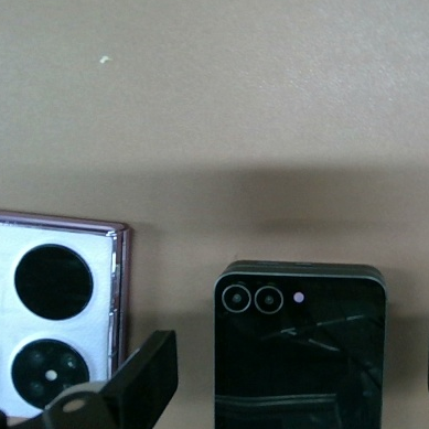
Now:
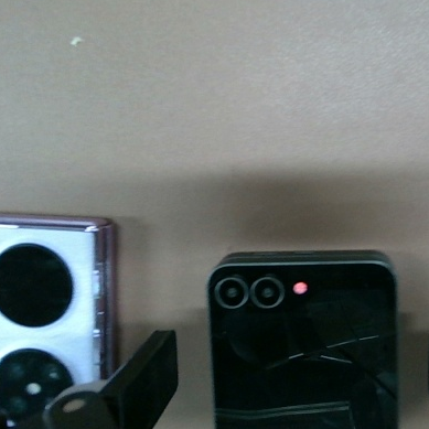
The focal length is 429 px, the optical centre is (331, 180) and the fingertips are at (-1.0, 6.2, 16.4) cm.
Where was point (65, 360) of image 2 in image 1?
[81, 351]
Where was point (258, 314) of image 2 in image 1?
[259, 318]
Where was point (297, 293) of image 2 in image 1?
[296, 301]
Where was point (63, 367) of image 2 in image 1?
[79, 357]
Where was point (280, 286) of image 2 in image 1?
[280, 294]
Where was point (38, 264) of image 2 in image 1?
[61, 263]
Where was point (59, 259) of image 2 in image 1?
[80, 260]
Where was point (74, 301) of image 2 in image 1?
[92, 298]
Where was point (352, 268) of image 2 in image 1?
[346, 281]
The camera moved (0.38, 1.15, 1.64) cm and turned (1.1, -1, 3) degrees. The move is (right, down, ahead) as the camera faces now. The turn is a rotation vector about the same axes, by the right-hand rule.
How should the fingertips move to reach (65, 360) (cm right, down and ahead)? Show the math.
Match in image 1: (81, 351)
Lens distortion: small
Without the rotation = (81, 351) rotated by (-1.1, 1, -3) degrees = (98, 372)
Parallax in x = 98 - 65 = 33 px
Pixels from centre = 98 - 331 = -233 px
Depth = (focal length × move right - pixels from centre × move ahead) / parallax = (429 × 0.38 - (-233) × 1.64) / 33 = (163.02 - (-382.12)) / 33 = 545.14 / 33 = 16.5 cm
Right of the camera = (x - centre x) × depth / focal length = (65 - 331) × 16.5 / 429 = -10.2 cm
Down from the camera = (y - centre y) × depth / focal length = (360 - 180) × 16.5 / 429 = 6.9 cm
From the fingertips = (right, down, depth) - fingertips = (-10.2, 6.9, 16.5) - (-1.0, 6.2, 16.4) = (-9.2, 0.7, 0.1) cm
Is that point where the fingertips would close? no
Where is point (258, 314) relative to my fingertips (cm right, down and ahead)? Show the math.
Match in image 1: (259, 318)
Lens distortion: small
Without the rotation = (259, 318) rotated by (-1.1, 1, -3) degrees = (274, 330)
Parallax in x = 274 - 258 = 16 px
Pixels from centre = 274 - 331 = -57 px
Depth = (focal length × move right - pixels from centre × move ahead) / parallax = (429 × 0.38 - (-57) × 1.64) / 16 = (163.02 - (-93.48)) / 16 = 256.5 / 16 = 16.0 cm
Right of the camera = (x - centre x) × depth / focal length = (258 - 331) × 16.0 / 429 = -2.7 cm
Down from the camera = (y - centre y) × depth / focal length = (314 - 180) × 16.0 / 429 = 5.0 cm
From the fingertips = (right, down, depth) - fingertips = (-2.7, 5.0, 16.0) - (-1.0, 6.2, 16.4) = (-1.7, -1.2, -0.4) cm
Is that point where the fingertips would close? maybe
